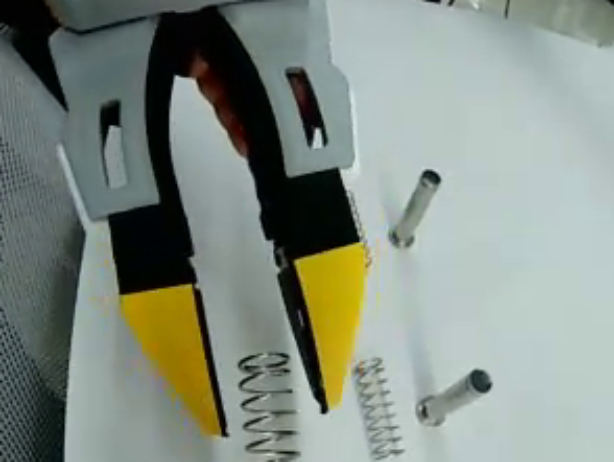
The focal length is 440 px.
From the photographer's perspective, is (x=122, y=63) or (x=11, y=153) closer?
(x=122, y=63)

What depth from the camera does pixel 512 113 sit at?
42.9 centimetres

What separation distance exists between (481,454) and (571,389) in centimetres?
8.9

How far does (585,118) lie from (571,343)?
0.34 meters

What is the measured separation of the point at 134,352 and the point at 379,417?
13.4 centimetres

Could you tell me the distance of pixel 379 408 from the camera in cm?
21.6

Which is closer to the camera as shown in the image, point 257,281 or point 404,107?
point 257,281

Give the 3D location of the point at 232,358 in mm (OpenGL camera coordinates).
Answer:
(-38, -66, -222)

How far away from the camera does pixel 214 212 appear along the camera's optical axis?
28.4 centimetres

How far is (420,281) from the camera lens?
10.81 inches

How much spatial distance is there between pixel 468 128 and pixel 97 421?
38.3 cm

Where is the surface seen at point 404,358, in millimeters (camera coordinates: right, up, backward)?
(56, -70, -238)

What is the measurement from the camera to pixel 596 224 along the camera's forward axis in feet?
1.16

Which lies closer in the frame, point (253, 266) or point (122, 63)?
point (122, 63)

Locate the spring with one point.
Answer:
[276,440]

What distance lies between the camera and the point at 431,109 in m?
0.40

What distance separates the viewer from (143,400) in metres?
0.20

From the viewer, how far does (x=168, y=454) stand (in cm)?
18.3
